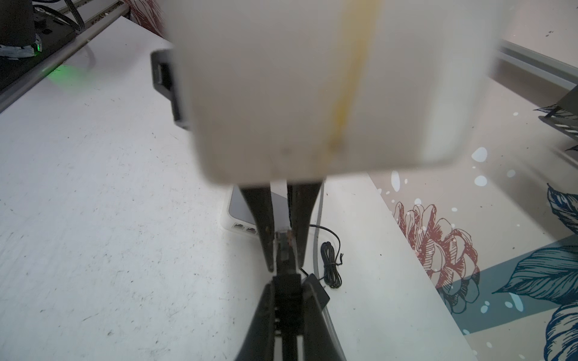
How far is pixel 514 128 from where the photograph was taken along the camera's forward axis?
0.46 metres

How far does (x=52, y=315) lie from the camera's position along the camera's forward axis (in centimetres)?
13.7

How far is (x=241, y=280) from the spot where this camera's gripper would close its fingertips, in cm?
14.9

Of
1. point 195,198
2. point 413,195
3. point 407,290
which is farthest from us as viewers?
point 413,195

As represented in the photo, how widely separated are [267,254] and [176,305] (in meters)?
0.13

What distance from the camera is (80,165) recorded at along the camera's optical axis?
0.666 feet

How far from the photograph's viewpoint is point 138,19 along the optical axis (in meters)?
0.47

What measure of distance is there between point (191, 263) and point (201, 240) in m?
0.03

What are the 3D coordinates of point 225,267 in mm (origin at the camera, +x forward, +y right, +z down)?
(221, -68, 92)

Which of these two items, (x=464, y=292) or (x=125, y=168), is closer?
(x=125, y=168)

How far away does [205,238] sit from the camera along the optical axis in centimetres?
22.9

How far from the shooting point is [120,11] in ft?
1.39

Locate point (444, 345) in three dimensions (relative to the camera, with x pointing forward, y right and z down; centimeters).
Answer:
(35.4, 27.4, 27.5)

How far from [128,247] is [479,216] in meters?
0.65

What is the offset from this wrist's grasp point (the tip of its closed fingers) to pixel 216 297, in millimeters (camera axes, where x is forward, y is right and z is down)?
(104, -69, 60)

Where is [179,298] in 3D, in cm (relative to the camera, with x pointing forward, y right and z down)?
(18.2, -9.7, 10.2)

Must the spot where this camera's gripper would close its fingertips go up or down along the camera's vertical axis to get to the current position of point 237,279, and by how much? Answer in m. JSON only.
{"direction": "down", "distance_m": 0.054}

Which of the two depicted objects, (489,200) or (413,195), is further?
(413,195)

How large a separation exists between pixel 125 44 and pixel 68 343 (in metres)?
0.42

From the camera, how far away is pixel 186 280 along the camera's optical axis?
19.3 centimetres

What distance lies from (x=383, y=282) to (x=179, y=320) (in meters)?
0.33

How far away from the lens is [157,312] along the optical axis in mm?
168

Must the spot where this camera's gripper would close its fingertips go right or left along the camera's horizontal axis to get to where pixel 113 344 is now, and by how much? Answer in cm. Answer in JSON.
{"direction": "left", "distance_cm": 12.3}

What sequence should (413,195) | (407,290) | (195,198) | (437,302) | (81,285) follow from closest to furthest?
(81,285), (195,198), (407,290), (437,302), (413,195)

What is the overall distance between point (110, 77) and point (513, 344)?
2.677 ft

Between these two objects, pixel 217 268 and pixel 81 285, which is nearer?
pixel 81 285

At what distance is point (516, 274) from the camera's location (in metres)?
0.40
